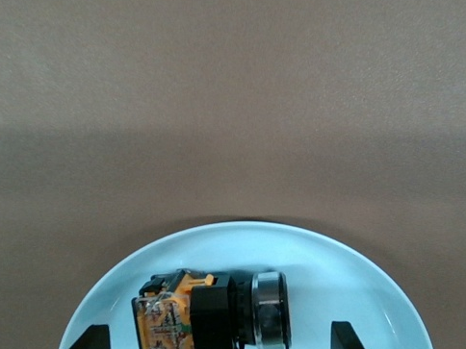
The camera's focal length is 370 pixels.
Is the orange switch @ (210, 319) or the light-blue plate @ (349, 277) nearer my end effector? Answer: Of the orange switch @ (210, 319) and the light-blue plate @ (349, 277), the one the claw is nearest to is the orange switch.
